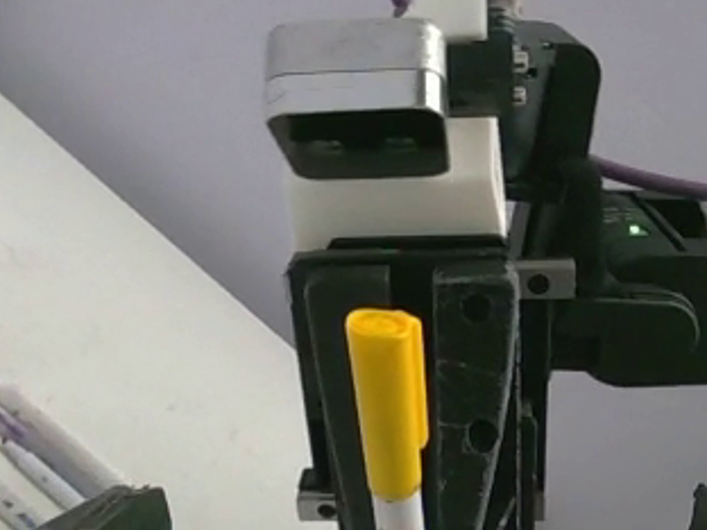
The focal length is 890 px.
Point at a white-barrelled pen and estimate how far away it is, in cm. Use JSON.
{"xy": [26, 463], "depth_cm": 45.4}
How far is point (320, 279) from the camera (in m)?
0.23
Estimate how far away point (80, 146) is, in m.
0.81
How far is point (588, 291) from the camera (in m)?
0.31
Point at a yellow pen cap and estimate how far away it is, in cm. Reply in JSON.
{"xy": [384, 338], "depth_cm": 15.7}
